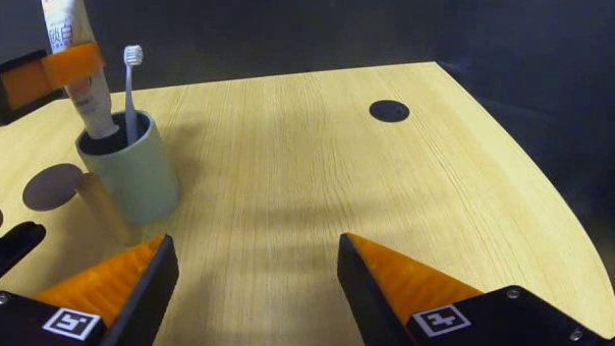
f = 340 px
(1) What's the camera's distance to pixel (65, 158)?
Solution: about 14.5 in
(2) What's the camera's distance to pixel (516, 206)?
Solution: about 11.2 in
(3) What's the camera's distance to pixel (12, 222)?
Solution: about 10.5 in
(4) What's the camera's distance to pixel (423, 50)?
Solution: about 19.4 in
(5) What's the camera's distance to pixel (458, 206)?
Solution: about 11.6 in
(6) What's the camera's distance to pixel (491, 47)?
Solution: about 18.1 in
